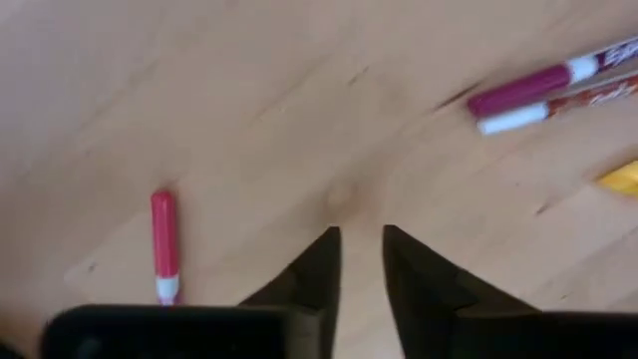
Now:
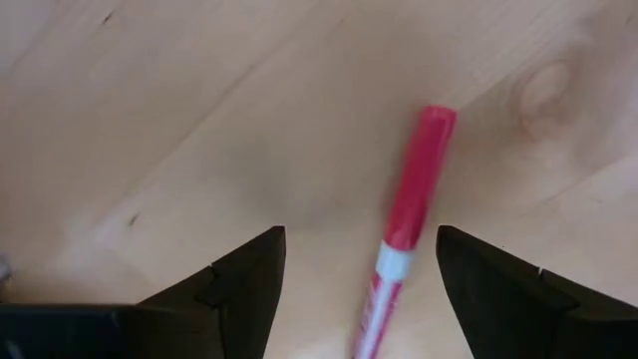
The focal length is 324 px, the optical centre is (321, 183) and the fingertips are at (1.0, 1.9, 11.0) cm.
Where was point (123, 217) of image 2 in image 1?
[84, 266]
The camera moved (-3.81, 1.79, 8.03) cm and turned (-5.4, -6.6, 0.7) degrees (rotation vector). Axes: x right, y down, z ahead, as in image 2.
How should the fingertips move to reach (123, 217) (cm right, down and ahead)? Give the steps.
Match in image 1: (84, 266)
Lens distortion: small, but the point shifts too little to triangulate reliably
Depth ≈ 12.1 cm
Right of the camera = (x − centre x) × depth / focal length = (123 − 321) × 12.1 / 324 = -7.4 cm
Down from the camera = (y − centre y) × depth / focal length = (217 − 183) × 12.1 / 324 = 1.3 cm
From the fingertips = (right, down, depth) − fingertips = (-7.4, 1.3, 12.1) − (1.0, 1.9, 11.0) = (-8.4, -0.6, 1.1) cm
Between the fingers? no
